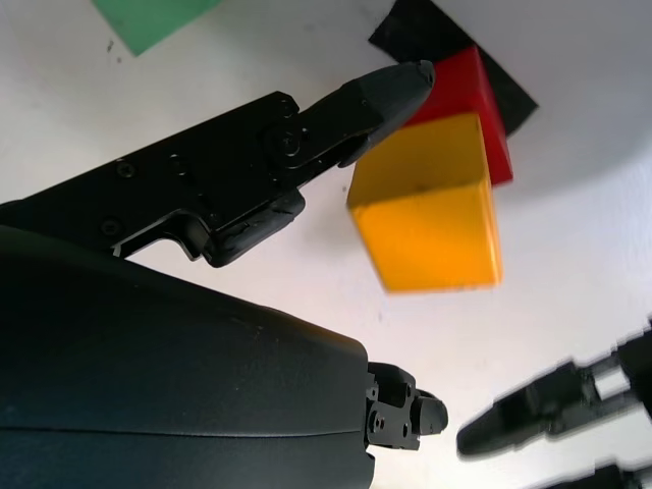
> Need depth of pixel (585, 186) from the camera. (in meters) Roughly is fine.
Around 0.22 m.
> Is pixel (249, 426) nearer the camera than pixel (361, 207) is? Reply YES or NO.
YES.
> What's the camera's distance to pixel (584, 90)? (in meters) Roughly is fine.
Around 0.19 m.
> Distance between pixel (268, 342) and pixel (584, 90) please
(in meters) Roughly is fine.
Around 0.19 m.
> Give me the range from the camera to pixel (629, 209). (in meters) Roughly is fine.
Around 0.23 m.
